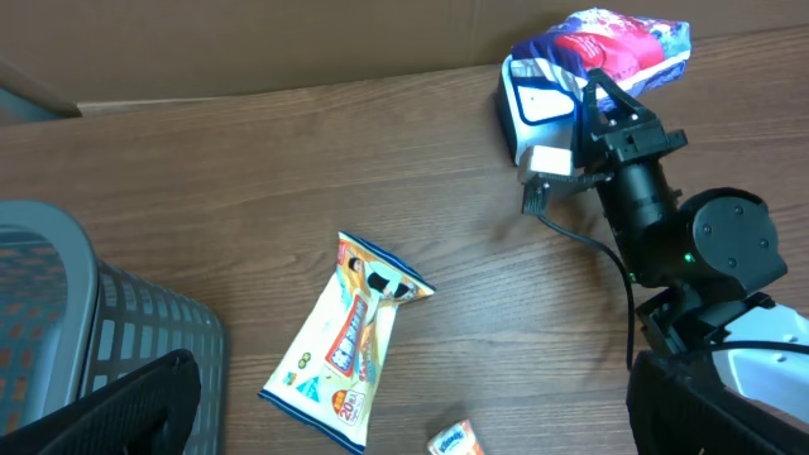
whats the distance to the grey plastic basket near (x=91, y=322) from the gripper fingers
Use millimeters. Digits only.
247
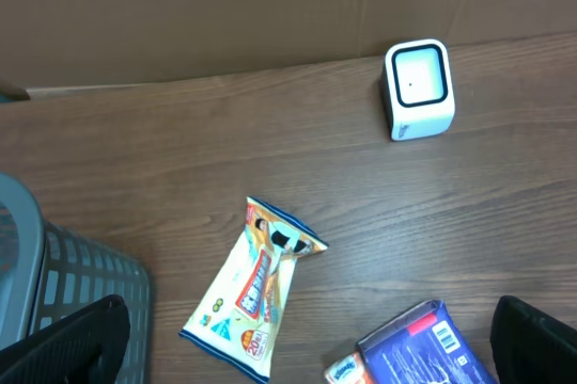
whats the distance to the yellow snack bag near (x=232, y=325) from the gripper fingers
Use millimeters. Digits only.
405
